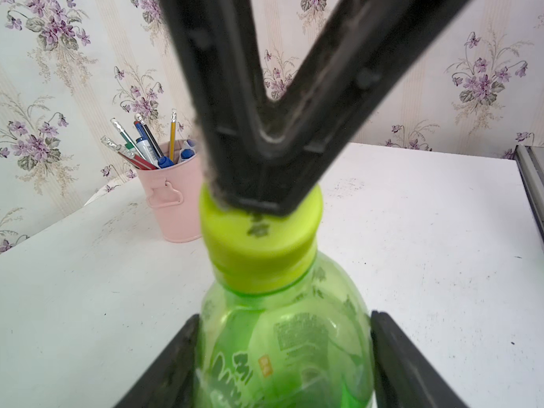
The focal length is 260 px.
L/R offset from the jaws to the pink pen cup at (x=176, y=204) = left 0.15 m
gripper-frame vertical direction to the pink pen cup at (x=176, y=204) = down
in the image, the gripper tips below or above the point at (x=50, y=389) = above
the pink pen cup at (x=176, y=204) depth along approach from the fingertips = 0.24 m
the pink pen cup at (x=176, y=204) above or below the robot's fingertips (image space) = above
